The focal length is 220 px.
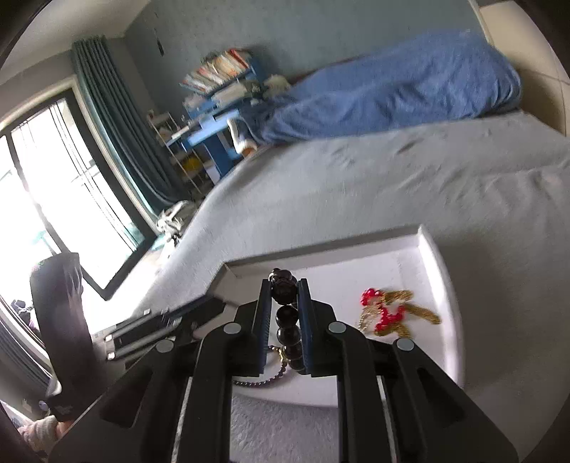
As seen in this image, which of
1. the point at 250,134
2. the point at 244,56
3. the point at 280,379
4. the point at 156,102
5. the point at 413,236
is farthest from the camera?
the point at 156,102

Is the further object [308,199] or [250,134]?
[250,134]

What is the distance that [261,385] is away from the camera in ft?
0.612

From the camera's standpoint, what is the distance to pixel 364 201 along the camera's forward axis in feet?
1.236

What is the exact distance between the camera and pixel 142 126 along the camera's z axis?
1579mm

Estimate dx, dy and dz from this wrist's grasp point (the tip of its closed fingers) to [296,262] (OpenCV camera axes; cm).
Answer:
(1.9, 0.2, 16.8)

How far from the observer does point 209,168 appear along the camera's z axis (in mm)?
1992

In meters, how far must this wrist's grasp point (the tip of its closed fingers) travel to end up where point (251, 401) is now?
0.145

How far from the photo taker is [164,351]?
0.061 meters

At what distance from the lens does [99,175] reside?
1450 millimetres

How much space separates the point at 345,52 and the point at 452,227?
1.574 meters

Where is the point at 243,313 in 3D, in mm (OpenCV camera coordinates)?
(-16, 34, 88)

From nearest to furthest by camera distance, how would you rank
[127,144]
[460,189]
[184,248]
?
[460,189], [184,248], [127,144]

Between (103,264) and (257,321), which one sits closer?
(257,321)

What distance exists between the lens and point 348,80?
32.15 inches

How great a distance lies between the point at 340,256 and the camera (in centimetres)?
27.3

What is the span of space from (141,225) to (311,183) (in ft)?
6.392

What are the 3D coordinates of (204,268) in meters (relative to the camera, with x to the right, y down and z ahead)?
(-0.157, 0.069, 0.420)

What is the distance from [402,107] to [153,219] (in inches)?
82.41

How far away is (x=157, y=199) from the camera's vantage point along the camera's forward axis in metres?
1.759

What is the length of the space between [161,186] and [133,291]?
3.254 ft

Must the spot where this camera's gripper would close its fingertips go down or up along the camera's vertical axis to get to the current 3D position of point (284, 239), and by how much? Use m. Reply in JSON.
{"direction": "up", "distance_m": 0.026}

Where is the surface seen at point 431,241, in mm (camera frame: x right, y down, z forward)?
(160, 9, 196)

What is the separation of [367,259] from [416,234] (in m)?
0.071

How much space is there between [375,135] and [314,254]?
59.7 centimetres

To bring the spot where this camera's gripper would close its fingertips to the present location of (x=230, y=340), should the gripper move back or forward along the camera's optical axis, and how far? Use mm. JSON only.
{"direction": "back", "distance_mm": 61}
